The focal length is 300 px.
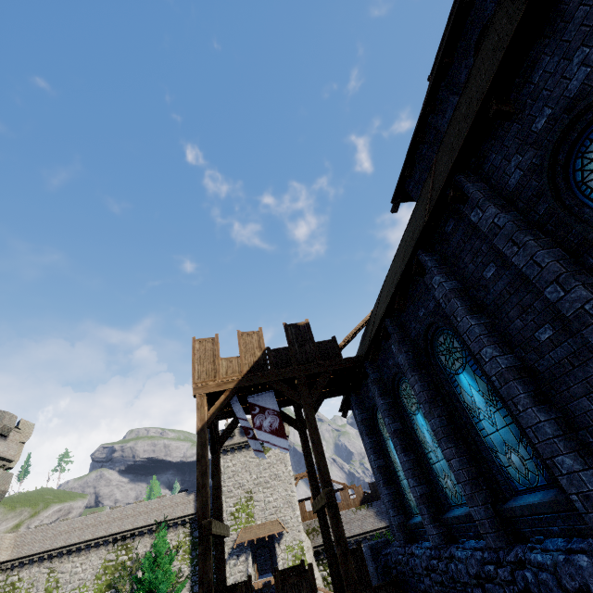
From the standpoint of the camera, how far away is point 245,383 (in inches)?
448

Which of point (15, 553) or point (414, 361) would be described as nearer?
point (414, 361)

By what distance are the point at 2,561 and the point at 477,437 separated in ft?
178

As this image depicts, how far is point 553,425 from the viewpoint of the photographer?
4824 millimetres

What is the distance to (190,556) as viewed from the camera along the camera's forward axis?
35.7 metres

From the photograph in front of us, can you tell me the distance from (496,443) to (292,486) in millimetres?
38568

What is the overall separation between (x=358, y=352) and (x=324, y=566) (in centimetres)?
3474

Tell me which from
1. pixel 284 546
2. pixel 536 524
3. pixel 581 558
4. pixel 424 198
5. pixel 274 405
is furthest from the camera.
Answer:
pixel 284 546

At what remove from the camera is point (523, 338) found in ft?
17.8

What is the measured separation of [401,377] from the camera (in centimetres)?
1023

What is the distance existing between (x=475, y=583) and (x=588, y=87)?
32.0ft

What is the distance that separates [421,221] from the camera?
7949mm

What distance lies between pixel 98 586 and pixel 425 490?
44.9 m

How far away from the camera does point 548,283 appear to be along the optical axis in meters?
4.43

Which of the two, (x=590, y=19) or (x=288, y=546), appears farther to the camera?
(x=288, y=546)

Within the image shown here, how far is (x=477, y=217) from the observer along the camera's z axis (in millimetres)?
5555

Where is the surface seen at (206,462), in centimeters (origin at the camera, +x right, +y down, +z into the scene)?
(-293, 539, 961)

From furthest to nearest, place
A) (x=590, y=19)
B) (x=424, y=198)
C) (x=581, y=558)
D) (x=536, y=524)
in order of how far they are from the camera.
1. (x=424, y=198)
2. (x=536, y=524)
3. (x=581, y=558)
4. (x=590, y=19)

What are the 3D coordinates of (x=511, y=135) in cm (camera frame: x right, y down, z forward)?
(373, -279, 514)

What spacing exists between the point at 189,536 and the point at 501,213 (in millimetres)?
47654

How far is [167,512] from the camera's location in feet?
124

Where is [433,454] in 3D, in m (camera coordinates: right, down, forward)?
(4.14, 4.79, 8.98)

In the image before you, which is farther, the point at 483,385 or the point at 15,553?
the point at 15,553
